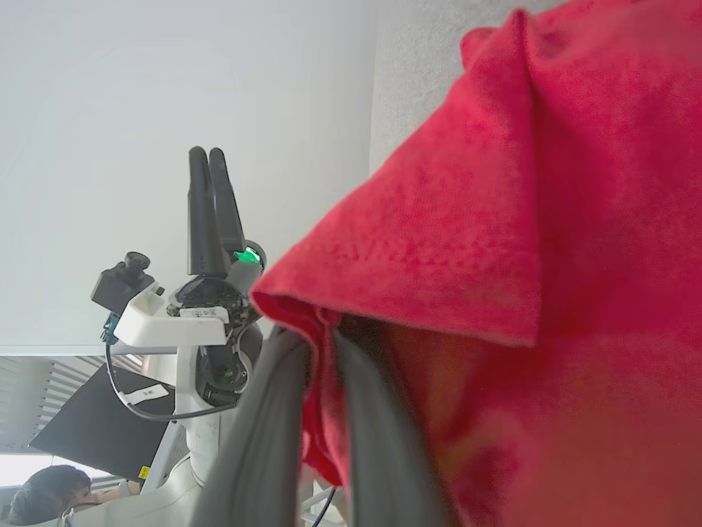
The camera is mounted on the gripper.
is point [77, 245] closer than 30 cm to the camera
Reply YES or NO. NO
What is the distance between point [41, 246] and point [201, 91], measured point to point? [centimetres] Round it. 43 cm
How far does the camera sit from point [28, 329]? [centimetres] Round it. 67 cm
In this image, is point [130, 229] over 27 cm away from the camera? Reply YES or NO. YES
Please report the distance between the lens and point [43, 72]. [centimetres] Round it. 55 cm
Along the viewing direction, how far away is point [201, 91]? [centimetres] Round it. 61 cm
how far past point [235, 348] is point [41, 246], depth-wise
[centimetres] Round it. 38 cm
